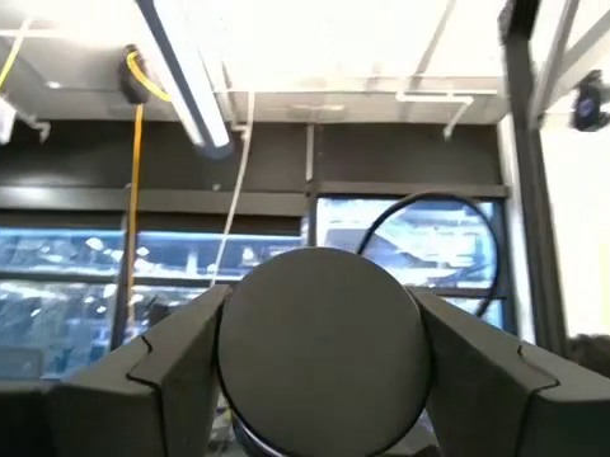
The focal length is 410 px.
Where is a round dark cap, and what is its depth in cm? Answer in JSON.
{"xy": [325, 331], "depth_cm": 9.0}
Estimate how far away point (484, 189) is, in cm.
323.4
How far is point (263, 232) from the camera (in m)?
3.487
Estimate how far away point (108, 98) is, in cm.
326.5
